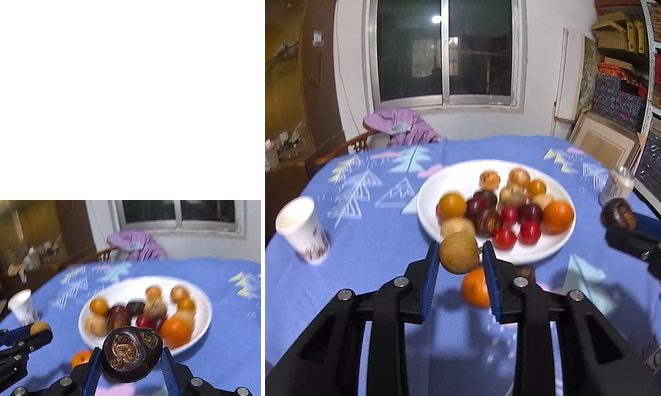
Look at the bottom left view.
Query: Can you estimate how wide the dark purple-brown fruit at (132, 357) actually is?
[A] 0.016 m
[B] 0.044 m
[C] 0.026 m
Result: B
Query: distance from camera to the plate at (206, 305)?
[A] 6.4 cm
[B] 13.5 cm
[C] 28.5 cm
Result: C
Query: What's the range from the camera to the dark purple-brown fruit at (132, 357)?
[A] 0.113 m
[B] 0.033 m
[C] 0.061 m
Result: A
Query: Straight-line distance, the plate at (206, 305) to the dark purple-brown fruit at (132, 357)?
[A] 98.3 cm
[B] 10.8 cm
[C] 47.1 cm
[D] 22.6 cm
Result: D
